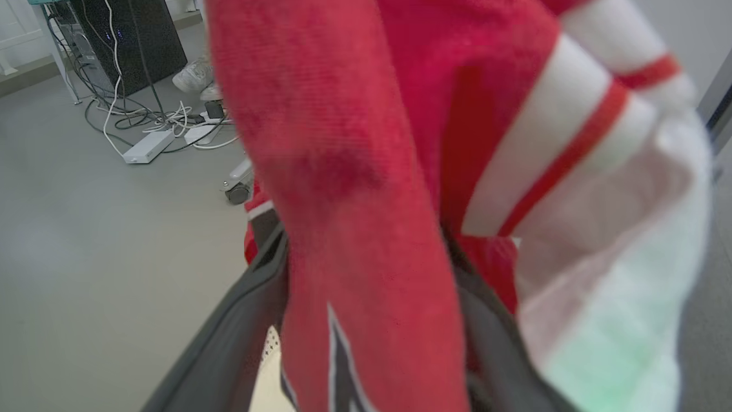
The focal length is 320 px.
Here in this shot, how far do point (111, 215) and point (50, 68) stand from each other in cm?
194.5

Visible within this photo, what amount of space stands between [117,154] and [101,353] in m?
0.857

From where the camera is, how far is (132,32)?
150.0cm

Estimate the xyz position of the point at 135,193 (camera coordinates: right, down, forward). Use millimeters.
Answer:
(-724, -39, 967)

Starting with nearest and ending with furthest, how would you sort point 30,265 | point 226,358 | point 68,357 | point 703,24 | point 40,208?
point 226,358
point 703,24
point 68,357
point 30,265
point 40,208

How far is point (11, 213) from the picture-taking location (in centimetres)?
94.0

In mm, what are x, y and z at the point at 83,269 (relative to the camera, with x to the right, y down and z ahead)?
(-699, 157, 746)

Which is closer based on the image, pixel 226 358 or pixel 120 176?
pixel 226 358

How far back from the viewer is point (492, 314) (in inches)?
2.63

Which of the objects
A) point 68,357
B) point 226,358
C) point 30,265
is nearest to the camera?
point 226,358

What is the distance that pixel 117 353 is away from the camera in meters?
0.582

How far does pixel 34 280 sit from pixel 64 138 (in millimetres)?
871

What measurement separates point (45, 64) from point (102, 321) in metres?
2.332

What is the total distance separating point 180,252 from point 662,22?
1.043 meters

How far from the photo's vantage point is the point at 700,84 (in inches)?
19.02

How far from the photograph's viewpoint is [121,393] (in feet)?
1.725

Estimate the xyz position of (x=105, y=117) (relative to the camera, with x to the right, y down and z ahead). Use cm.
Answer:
(-118.8, -40.3, 139.8)

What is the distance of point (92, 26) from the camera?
132.1cm

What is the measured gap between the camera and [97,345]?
0.595 meters

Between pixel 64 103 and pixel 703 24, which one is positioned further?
pixel 64 103

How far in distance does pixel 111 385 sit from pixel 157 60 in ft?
5.829

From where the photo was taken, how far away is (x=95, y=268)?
2.448ft

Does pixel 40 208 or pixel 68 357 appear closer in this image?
pixel 68 357
